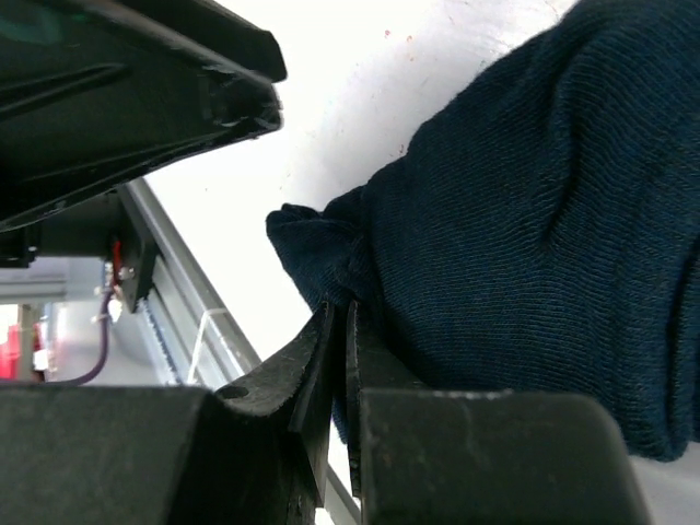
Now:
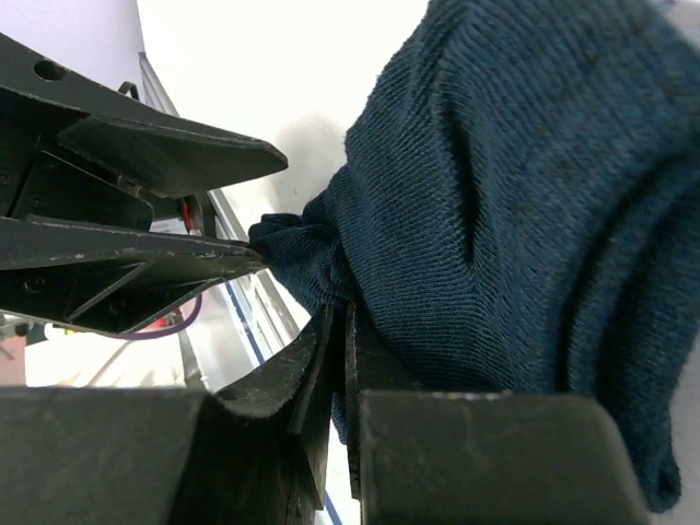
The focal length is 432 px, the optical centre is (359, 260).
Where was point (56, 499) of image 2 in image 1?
on the gripper
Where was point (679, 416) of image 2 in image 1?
out of view
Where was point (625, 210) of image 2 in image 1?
out of view
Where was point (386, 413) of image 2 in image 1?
on the gripper
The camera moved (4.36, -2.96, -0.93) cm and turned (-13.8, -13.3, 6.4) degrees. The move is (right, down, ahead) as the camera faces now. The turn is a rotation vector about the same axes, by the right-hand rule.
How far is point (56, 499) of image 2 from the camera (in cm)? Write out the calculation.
Match in image 1: it moves with the camera, so can't triangulate
Estimated depth: about 2.9 cm
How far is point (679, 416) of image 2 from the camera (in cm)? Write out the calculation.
Match in image 1: out of view, so can't triangulate
Estimated depth: about 6.5 cm
